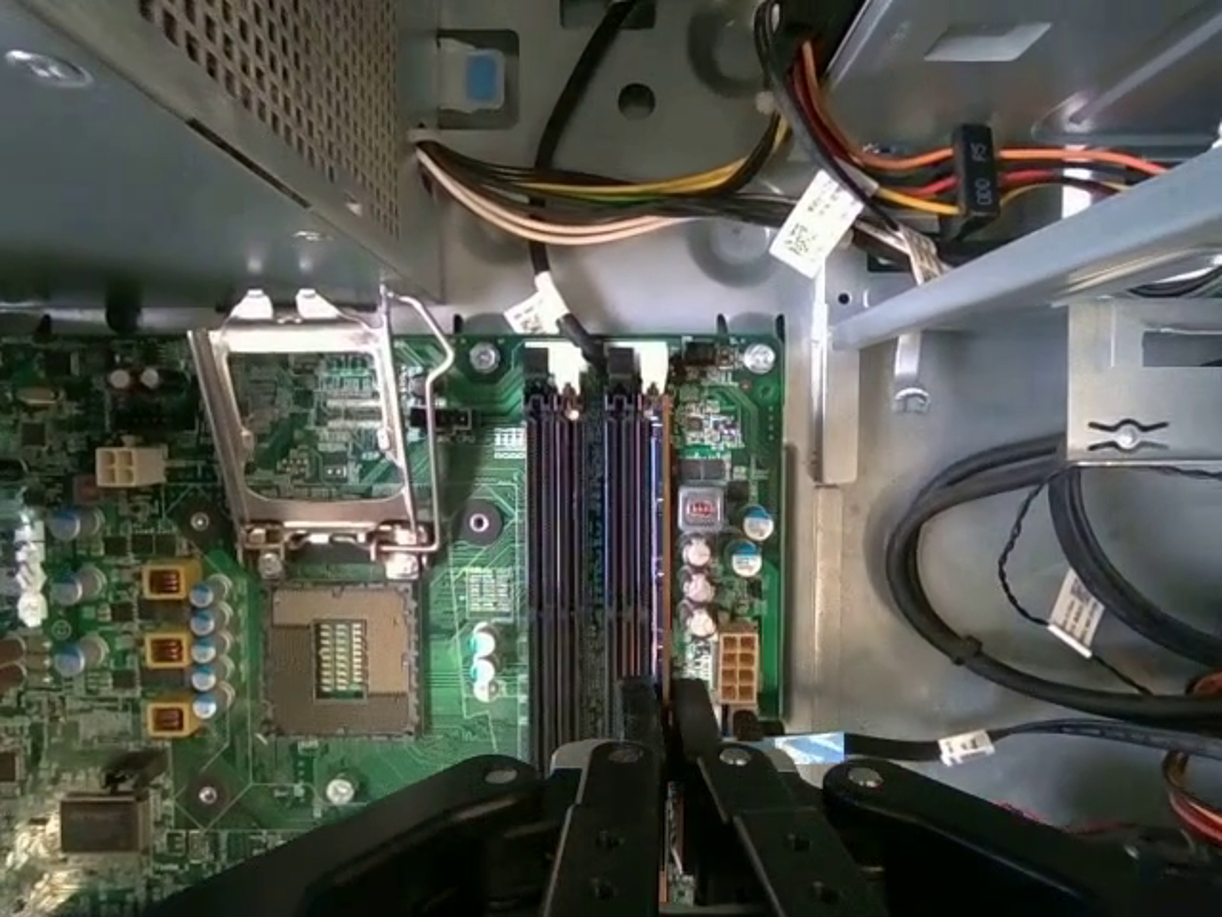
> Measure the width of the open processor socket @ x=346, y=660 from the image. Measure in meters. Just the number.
0.040
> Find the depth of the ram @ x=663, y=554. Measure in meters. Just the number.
0.190
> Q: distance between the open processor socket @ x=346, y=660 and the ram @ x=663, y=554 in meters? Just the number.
0.090
